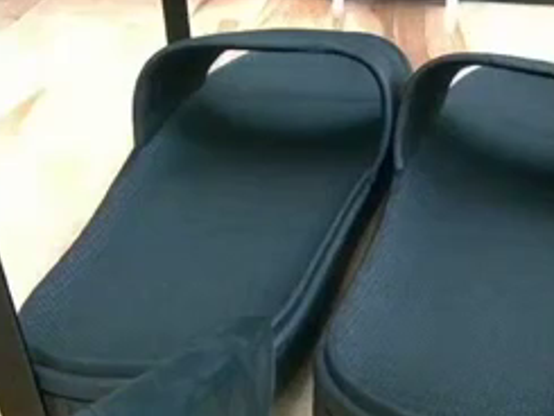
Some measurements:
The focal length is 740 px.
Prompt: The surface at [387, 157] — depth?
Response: approx. 31.8 centimetres

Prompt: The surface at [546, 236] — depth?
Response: approx. 23.8 centimetres

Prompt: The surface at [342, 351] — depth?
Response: approx. 20.4 centimetres

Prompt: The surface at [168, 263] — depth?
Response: approx. 25.7 centimetres

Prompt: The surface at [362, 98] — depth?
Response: approx. 34.3 centimetres

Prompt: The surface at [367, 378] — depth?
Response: approx. 19.5 centimetres

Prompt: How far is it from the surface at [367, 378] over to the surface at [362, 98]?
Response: approx. 17.7 centimetres

